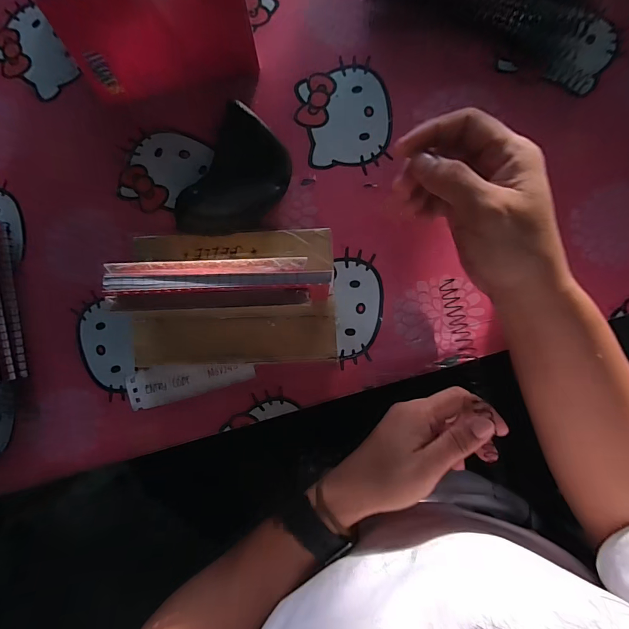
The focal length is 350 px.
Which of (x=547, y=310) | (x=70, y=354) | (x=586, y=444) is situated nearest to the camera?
(x=547, y=310)

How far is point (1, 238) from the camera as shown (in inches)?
11.08

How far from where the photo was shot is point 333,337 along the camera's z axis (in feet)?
0.90

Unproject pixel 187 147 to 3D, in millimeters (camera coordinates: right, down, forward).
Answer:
(-106, -137, 298)

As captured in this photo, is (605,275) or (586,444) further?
(605,275)

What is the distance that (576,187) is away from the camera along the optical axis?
29.2cm

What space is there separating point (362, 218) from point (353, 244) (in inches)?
0.87

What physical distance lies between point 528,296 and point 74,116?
0.38 metres

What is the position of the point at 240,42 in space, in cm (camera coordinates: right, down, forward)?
(-5.6, -19.9, 27.3)

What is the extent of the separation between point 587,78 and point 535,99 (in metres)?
0.04

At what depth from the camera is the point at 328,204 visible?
0.964ft

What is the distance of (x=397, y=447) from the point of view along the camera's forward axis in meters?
0.23

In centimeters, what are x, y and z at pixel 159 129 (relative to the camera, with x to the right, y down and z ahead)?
(-13.0, -15.3, 29.9)

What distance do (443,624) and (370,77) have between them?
0.37 metres

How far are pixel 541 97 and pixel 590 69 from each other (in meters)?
0.04

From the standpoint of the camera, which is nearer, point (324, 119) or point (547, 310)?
point (547, 310)

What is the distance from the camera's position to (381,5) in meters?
0.30

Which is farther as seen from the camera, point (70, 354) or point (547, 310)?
point (70, 354)

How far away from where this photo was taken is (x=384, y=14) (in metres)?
0.30

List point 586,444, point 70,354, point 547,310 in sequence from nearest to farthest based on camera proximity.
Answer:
point 547,310 → point 586,444 → point 70,354

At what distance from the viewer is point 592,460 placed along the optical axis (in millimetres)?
244

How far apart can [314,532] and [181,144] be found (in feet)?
1.05

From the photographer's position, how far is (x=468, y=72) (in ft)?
0.98
